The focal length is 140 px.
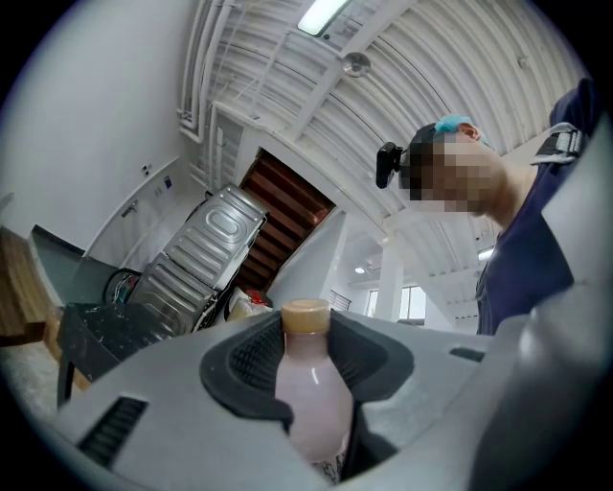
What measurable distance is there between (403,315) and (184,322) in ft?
26.006

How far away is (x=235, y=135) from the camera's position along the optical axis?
165.2cm

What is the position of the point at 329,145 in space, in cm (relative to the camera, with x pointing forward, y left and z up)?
(144.7, -25.9, 111.8)

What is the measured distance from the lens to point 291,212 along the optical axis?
2.078 metres

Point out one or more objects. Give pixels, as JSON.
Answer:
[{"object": "bottle", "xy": [311, 404]}]

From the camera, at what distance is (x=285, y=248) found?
239.4 cm

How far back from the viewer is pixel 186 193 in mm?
2514

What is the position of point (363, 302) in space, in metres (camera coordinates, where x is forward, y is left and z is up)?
(6.887, -2.962, -3.051)

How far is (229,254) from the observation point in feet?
3.416

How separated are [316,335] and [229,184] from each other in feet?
4.737

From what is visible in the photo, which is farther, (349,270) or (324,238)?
(349,270)

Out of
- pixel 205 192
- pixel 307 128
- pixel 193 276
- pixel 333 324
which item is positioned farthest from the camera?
pixel 205 192

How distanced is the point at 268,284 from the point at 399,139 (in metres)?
3.063

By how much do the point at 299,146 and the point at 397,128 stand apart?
1.049 m

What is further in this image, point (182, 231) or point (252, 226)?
point (252, 226)

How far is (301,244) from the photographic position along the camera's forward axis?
229.0cm

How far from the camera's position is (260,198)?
78.89 inches

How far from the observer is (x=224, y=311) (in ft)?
4.988
